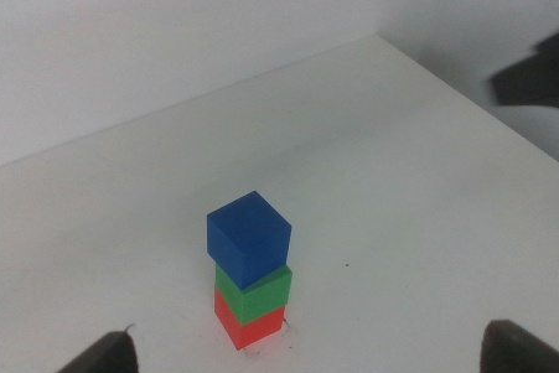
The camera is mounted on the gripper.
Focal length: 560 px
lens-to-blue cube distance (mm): 445
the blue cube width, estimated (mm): 69
